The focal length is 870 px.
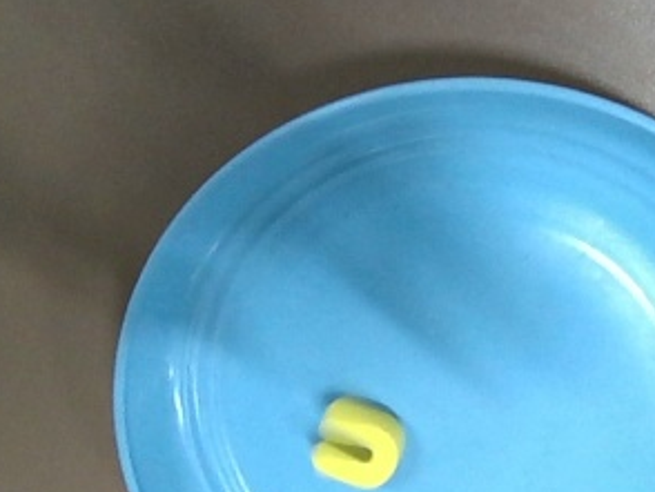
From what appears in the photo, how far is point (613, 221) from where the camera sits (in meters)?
0.218

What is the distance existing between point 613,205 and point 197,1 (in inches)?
4.73

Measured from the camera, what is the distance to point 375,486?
0.820 ft

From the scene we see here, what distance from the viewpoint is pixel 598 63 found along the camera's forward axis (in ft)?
0.709

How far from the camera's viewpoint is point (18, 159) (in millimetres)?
255

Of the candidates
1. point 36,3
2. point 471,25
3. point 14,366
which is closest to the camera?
point 471,25

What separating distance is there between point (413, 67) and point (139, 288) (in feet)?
0.299

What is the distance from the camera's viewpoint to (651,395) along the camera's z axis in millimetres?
231

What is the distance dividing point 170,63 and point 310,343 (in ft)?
0.277

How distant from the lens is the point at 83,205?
10.07 inches

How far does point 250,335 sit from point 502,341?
0.232 feet

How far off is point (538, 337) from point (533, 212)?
0.117 ft

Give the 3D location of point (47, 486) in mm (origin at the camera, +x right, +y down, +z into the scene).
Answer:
(-87, 76, 286)

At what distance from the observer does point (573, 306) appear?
8.97 inches

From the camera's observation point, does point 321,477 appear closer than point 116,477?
Yes

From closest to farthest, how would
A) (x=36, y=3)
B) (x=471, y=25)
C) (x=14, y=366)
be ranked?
1. (x=471, y=25)
2. (x=36, y=3)
3. (x=14, y=366)

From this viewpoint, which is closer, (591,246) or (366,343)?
(591,246)

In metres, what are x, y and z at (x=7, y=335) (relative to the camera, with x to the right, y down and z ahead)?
(-0.093, 0.027, 0.273)

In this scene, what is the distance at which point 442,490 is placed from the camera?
0.252 meters

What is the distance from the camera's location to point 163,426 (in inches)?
9.94

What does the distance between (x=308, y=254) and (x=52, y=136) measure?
7.7cm

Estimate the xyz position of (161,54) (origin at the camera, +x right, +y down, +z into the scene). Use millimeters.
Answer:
(-43, -50, 239)

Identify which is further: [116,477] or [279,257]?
[116,477]
